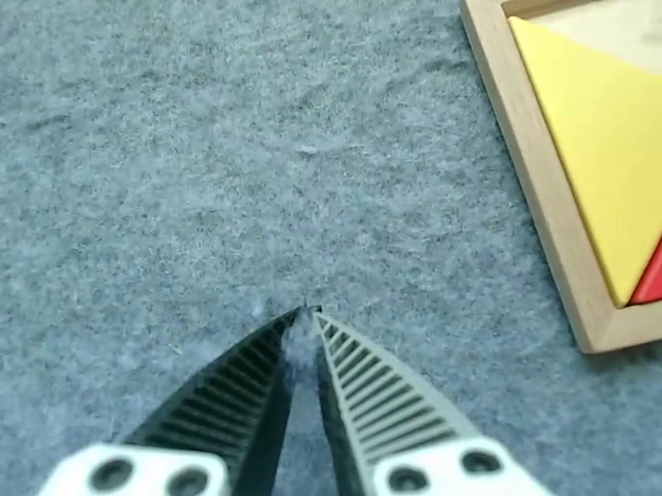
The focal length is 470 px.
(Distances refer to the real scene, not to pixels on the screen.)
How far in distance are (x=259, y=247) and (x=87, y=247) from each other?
63mm

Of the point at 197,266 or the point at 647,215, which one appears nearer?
the point at 647,215

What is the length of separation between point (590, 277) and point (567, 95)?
0.195 feet

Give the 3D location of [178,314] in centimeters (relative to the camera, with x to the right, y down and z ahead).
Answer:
(-5.1, 2.2, 15.8)

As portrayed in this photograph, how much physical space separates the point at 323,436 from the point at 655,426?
0.094m

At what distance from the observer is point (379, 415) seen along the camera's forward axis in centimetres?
9.0

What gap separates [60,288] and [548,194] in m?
0.166

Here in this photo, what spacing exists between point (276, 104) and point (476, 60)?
0.236ft

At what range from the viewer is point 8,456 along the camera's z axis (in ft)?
0.505

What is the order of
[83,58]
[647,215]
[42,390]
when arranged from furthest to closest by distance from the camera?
1. [83,58]
2. [42,390]
3. [647,215]

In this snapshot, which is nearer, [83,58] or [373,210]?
[373,210]

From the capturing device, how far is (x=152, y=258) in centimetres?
16.3

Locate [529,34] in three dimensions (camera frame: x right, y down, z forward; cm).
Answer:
(6.7, -7.2, 15.7)

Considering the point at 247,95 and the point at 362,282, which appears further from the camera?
the point at 247,95

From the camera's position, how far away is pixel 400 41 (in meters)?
0.168

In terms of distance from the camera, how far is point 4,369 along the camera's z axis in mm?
162

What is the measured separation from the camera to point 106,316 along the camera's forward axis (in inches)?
6.34

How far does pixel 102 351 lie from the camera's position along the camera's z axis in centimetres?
15.8

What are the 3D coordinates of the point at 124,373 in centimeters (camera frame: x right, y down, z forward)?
(-6.8, 4.1, 15.5)

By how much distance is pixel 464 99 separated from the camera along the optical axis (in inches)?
6.34

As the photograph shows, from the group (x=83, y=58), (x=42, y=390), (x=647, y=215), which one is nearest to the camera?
(x=647, y=215)

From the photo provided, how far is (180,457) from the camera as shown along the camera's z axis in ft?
0.245

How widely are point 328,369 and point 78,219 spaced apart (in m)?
0.118
